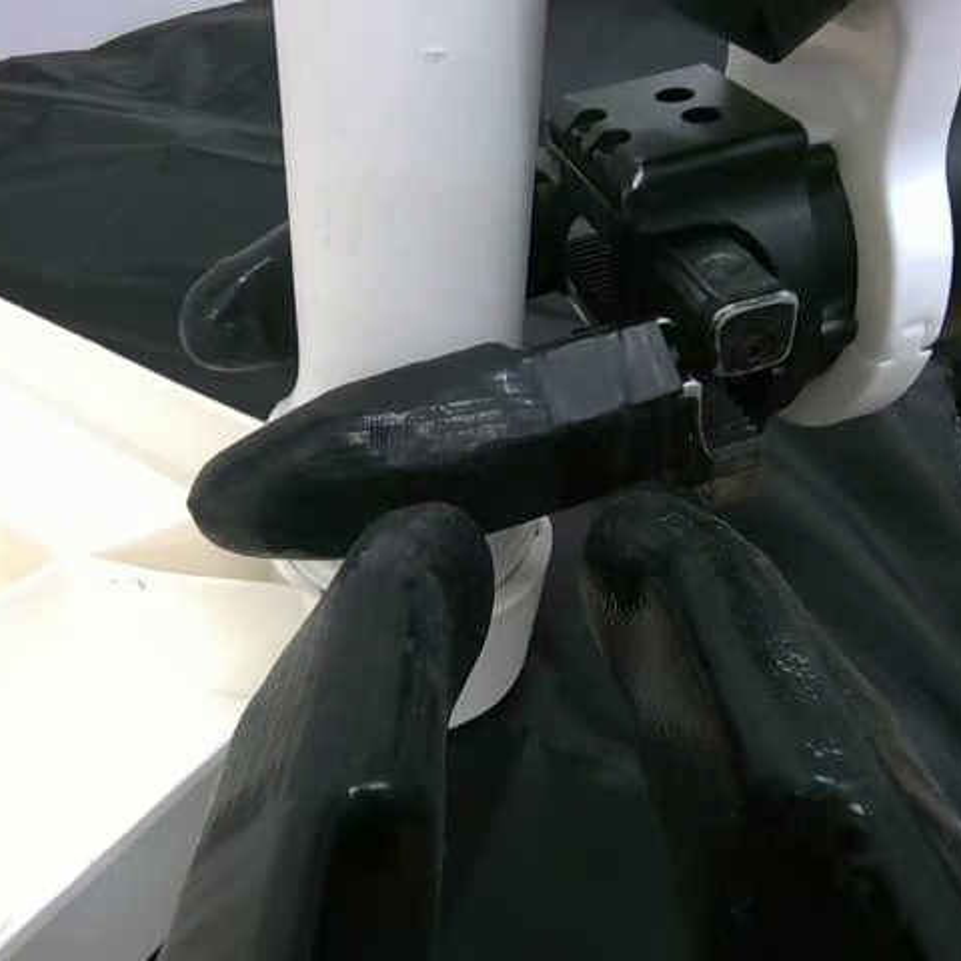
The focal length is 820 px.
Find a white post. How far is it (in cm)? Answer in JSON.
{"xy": [407, 95], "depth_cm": 9.9}
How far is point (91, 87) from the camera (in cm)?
46.3
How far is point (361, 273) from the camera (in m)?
0.112
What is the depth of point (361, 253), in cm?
11.0
